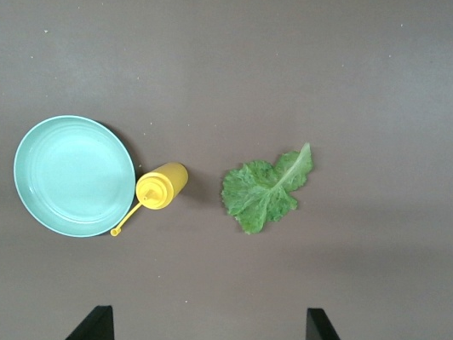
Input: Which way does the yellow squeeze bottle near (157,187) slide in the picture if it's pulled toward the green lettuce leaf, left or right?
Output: right
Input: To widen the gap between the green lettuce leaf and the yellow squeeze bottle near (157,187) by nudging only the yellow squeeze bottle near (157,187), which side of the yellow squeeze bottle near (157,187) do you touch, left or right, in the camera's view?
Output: right
